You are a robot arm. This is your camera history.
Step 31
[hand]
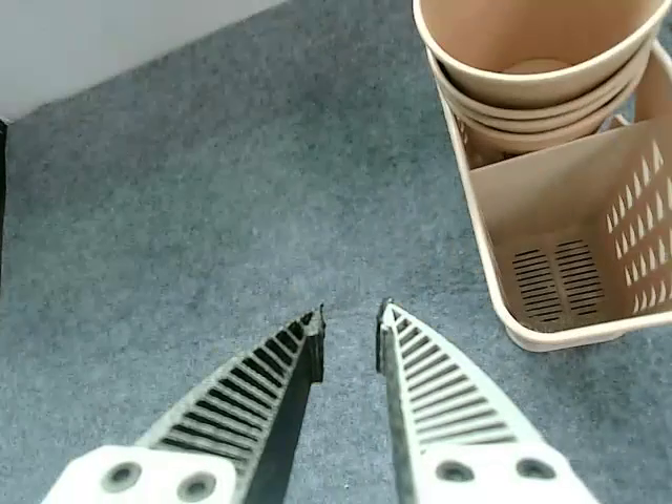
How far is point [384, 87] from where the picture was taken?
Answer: 38.2 centimeters
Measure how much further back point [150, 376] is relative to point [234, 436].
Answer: 31.2 centimeters
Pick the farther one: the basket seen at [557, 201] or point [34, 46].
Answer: point [34, 46]
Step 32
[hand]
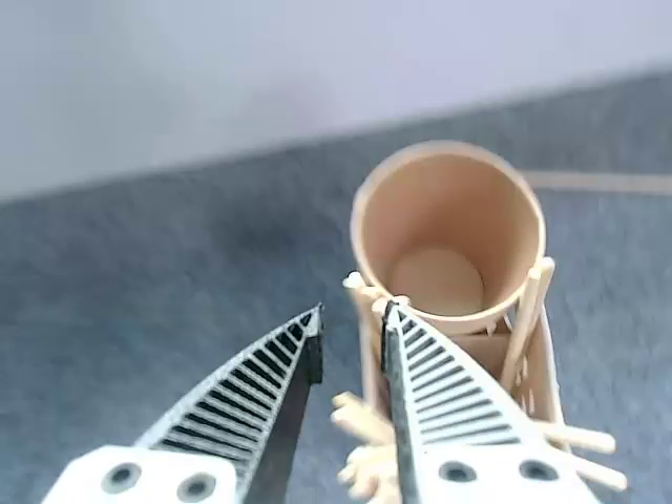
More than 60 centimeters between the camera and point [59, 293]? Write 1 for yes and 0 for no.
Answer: 0
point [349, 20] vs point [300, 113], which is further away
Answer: point [300, 113]
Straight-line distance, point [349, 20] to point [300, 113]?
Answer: 9.7 centimeters
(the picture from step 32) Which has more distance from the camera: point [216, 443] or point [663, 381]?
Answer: point [663, 381]
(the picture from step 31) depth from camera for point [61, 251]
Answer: 46.9 centimeters
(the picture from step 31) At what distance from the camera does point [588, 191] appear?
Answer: 25.2 centimeters
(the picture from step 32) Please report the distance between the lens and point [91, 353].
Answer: 38.5 centimeters
